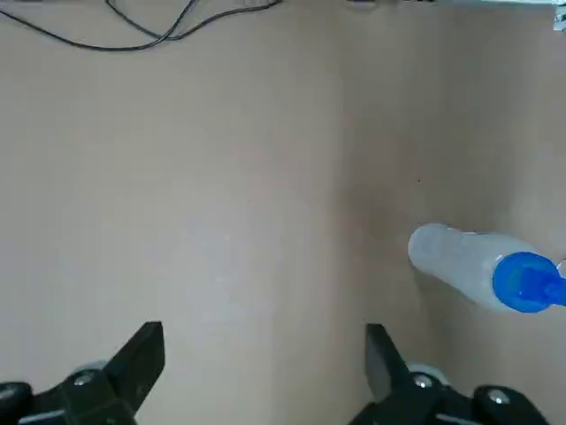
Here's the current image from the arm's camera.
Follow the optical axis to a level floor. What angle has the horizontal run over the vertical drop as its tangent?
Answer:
approx. 2°
